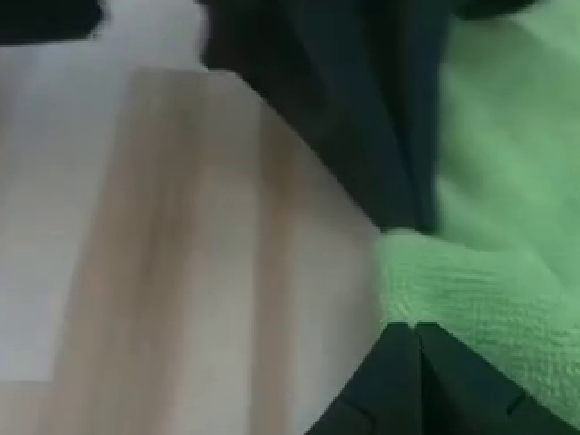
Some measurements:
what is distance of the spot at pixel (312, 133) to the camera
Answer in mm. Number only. 164
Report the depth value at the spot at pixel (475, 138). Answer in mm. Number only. 182
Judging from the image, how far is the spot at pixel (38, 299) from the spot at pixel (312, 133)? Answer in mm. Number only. 81
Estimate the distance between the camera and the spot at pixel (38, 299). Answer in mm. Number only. 141
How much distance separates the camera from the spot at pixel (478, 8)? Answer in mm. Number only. 206
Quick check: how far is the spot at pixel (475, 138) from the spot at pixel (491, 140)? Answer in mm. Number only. 5
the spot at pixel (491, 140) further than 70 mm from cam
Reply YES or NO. YES
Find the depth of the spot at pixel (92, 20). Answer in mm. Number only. 169
